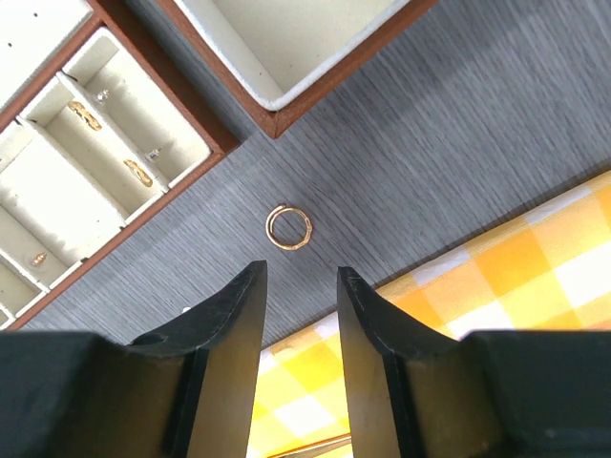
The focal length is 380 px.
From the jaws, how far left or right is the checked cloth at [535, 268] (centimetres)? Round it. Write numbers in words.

right: ten centimetres

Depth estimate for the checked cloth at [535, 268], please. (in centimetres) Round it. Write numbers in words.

sixteen centimetres

